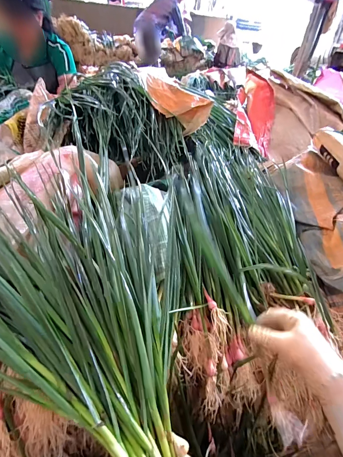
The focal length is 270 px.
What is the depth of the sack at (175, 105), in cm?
80.1
